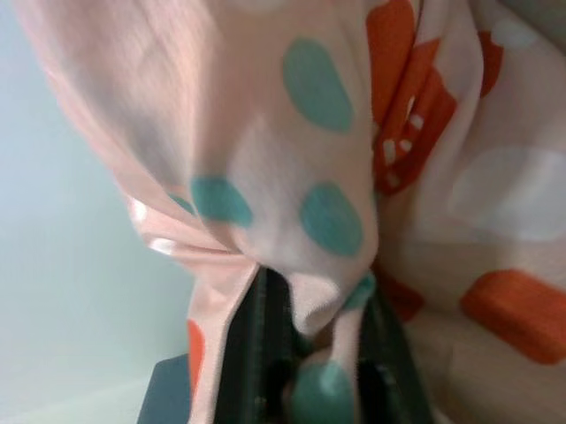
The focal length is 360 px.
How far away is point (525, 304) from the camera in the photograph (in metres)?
0.072

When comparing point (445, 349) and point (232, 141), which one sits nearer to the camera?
point (232, 141)

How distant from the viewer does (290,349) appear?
6.5cm

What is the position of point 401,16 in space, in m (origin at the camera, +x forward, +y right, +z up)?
(0.071, 0.023, 0.039)

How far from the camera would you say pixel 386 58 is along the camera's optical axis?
0.234 ft

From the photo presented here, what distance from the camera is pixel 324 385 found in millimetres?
64

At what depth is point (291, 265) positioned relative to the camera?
6.9 centimetres

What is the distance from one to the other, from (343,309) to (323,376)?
13 millimetres

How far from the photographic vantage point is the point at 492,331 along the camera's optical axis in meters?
0.080

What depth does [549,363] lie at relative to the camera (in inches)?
2.83

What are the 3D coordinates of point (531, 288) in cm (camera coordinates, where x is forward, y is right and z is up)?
(7.2, 5.0, -1.6)

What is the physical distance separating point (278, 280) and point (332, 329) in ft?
0.047

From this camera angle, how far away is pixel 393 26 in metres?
0.071

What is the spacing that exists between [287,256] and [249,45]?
37mm

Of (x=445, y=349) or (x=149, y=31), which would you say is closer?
(x=149, y=31)

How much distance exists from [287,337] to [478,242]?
49mm

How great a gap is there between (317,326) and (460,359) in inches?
1.53

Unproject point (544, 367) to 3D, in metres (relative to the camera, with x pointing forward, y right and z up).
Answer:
(0.074, 0.054, -0.033)

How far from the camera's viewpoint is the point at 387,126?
76 mm
